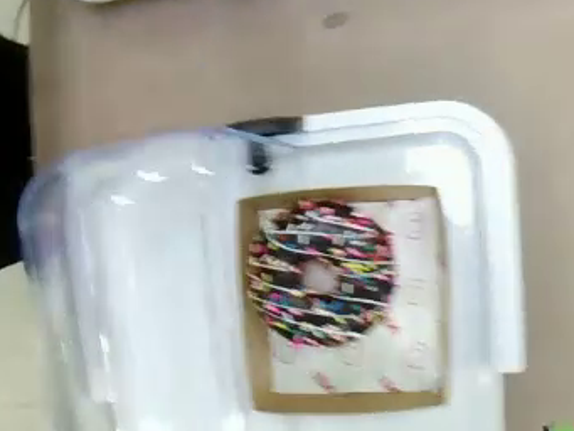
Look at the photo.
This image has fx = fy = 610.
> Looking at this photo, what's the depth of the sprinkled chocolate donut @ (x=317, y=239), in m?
I'd estimate 0.370 metres.
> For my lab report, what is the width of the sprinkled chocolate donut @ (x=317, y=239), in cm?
I'd say 9.1 centimetres.
